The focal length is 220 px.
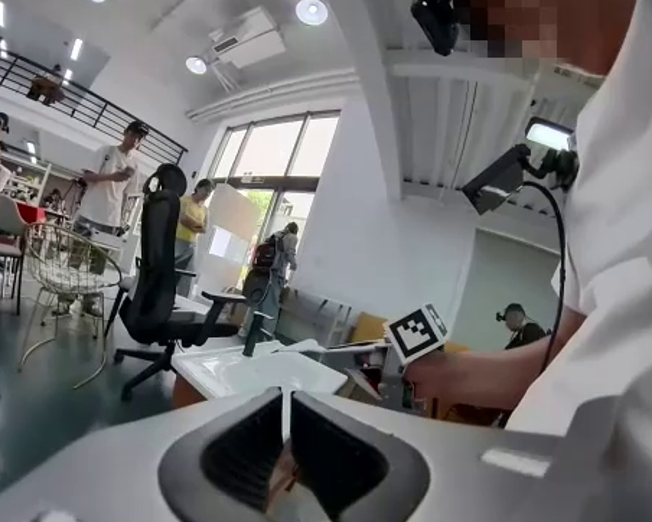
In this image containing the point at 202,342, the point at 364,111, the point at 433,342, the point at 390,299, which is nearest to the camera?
the point at 433,342

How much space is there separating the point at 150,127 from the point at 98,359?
239.84 inches

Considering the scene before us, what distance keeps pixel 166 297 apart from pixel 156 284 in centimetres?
8.3

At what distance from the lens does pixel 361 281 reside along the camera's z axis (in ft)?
10.138

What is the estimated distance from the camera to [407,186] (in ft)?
10.101

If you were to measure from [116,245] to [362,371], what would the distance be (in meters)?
1.742

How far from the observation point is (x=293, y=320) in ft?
10.309

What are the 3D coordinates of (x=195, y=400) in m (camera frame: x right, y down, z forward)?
(-0.353, 0.389, 0.462)

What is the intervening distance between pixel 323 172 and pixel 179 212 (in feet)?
10.825

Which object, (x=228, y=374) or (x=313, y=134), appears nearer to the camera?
(x=228, y=374)

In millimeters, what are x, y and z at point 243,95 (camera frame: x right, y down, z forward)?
(-1787, -4015, 4370)

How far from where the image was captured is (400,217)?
123.65 inches

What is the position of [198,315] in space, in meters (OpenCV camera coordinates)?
(-0.644, 0.270, 0.961)

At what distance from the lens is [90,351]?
31.48 inches

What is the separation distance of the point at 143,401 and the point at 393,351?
1214mm

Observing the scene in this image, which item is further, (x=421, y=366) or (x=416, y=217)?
(x=416, y=217)

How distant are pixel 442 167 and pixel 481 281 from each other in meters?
1.518

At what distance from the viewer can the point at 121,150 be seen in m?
1.231

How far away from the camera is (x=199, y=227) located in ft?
7.073

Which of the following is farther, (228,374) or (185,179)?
(185,179)

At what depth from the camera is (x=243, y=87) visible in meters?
4.600

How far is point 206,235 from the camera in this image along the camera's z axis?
292.8 centimetres

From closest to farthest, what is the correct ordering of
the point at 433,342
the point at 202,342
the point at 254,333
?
1. the point at 433,342
2. the point at 254,333
3. the point at 202,342
